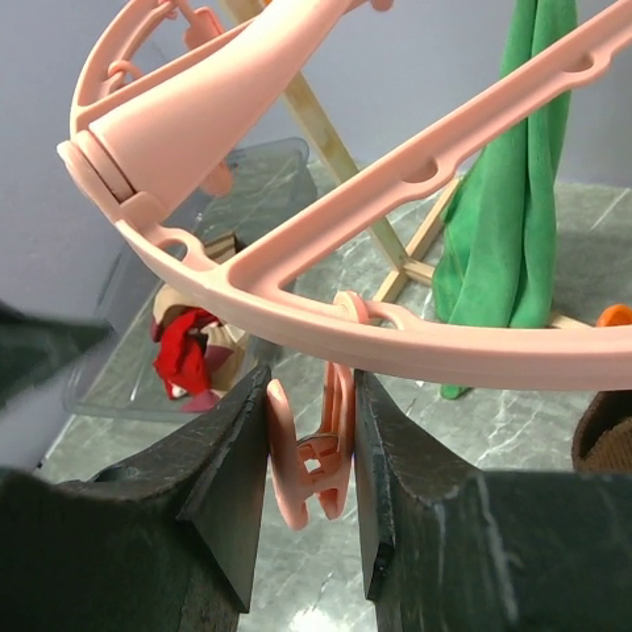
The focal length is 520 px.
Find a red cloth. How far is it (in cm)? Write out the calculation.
Position in the image: (181, 362)
Opposite edges: (180, 386), (189, 310)
Span in the image = sqrt((189 - 180)^2 + (386 - 310)^2) = 77 px
Physical span ≈ 10.0 cm
Depth = focal length * physical span / span in the image = 520 * 10.0 / 77 = 67.5 cm
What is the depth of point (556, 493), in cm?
3.2
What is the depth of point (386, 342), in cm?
10.4
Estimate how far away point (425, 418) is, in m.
0.546
